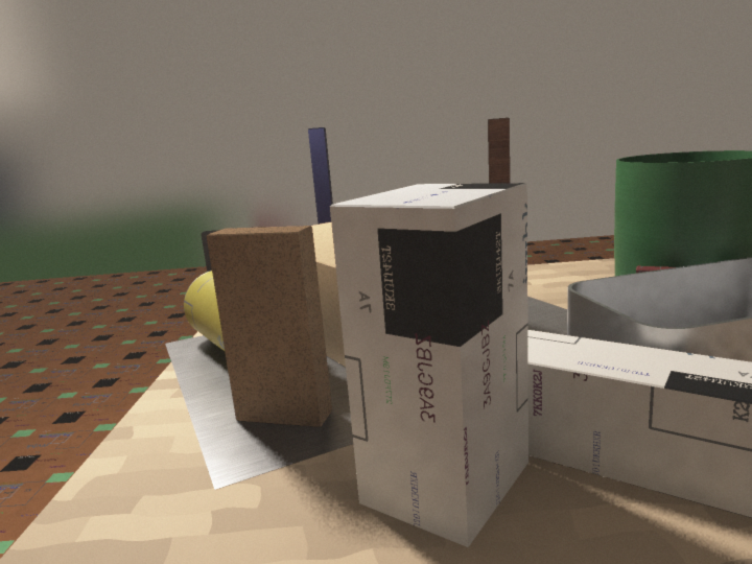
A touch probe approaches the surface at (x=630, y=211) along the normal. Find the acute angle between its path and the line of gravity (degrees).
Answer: 89 degrees
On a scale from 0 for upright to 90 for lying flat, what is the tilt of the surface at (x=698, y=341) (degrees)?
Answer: 0 degrees
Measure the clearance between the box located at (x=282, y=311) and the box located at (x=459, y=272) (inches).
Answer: 3in
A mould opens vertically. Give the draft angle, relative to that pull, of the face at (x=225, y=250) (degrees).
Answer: 0 degrees
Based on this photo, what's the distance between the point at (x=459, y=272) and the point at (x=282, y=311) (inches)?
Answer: 6in
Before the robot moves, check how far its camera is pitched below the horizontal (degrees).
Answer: 15 degrees
